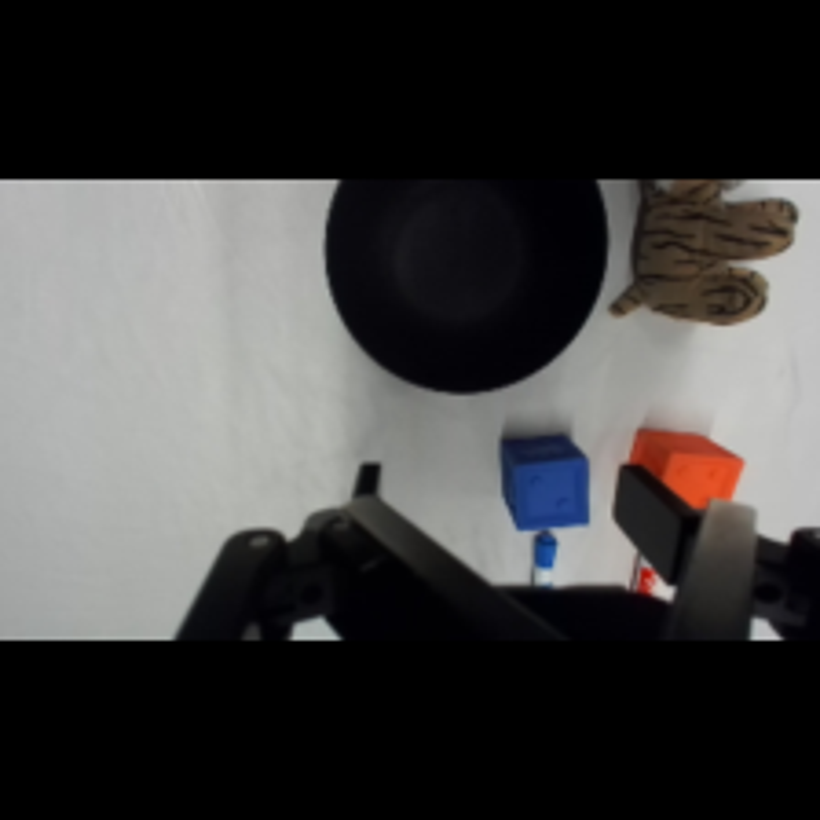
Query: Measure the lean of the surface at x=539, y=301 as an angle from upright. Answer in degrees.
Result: 31
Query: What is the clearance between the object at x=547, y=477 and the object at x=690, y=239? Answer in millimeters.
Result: 101
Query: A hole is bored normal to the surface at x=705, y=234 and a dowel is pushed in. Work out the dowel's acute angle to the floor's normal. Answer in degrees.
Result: 49
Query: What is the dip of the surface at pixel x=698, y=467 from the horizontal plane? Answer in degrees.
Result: 1
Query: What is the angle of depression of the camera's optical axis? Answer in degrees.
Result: 74
